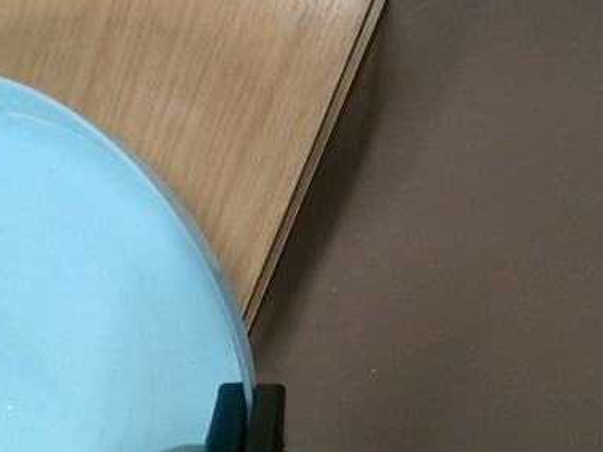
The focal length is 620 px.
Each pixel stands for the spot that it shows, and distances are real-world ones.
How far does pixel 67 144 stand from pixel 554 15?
0.929 ft

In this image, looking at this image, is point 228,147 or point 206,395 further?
point 228,147

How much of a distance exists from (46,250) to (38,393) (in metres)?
0.051

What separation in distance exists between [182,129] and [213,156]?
13 mm

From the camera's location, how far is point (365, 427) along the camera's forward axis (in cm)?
39.2

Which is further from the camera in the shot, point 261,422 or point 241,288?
point 241,288

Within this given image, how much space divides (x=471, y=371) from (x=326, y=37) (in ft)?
0.848

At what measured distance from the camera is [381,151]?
357 millimetres

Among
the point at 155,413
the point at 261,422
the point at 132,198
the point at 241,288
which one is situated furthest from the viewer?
the point at 241,288

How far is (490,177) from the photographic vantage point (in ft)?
1.167

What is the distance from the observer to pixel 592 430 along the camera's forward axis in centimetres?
37.9

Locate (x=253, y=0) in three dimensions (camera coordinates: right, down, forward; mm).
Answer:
(-15, -70, 188)

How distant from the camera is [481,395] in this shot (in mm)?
381

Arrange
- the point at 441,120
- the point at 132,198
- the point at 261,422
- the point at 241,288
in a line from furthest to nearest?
1. the point at 441,120
2. the point at 241,288
3. the point at 132,198
4. the point at 261,422

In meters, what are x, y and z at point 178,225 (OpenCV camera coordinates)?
(-0.032, 0.000, 0.161)

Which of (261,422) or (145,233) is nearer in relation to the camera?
(261,422)

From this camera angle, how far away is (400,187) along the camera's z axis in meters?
0.361

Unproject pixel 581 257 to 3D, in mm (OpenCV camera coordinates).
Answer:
(162, 18, 360)

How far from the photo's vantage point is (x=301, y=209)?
367 mm

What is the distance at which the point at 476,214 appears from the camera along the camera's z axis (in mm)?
361

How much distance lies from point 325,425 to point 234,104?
26.1 cm

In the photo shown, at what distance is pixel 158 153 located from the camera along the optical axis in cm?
19.9

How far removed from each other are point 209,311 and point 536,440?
29.5cm
